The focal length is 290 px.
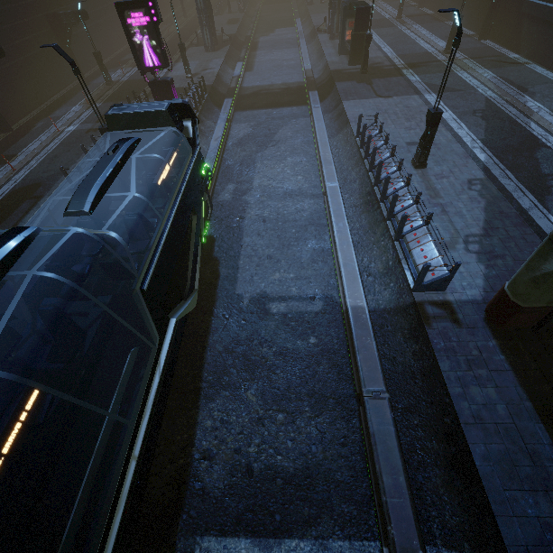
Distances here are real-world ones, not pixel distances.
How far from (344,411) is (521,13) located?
3325cm

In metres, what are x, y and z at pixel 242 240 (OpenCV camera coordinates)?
(-1.57, -1.64, 13.09)

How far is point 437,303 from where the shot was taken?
29.4ft

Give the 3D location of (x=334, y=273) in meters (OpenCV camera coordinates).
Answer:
(2.27, -0.10, 11.44)

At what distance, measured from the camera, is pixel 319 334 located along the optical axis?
9.79 m

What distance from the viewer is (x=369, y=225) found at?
40.8 feet

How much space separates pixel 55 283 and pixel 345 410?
8145 mm

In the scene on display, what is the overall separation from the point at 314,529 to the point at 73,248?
8915 mm

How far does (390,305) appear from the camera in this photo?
32.5 ft

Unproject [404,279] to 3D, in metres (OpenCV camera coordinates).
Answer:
(4.33, 0.09, 9.84)

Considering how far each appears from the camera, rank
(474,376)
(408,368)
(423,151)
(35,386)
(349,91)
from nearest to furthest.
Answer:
(35,386) < (474,376) < (408,368) < (423,151) < (349,91)

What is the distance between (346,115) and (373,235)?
10634 millimetres

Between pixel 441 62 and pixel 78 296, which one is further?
pixel 441 62

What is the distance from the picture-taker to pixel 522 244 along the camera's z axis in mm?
10265

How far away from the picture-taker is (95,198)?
20.2ft

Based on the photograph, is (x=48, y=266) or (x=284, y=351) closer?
(x=48, y=266)

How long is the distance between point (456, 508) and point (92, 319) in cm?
862

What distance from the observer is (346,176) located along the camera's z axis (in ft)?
50.4

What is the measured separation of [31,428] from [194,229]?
647 cm

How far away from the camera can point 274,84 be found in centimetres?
2637

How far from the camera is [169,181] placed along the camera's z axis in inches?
383

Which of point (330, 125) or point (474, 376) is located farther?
point (330, 125)

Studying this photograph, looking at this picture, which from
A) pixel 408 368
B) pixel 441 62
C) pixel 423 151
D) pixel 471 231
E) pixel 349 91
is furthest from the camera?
pixel 441 62
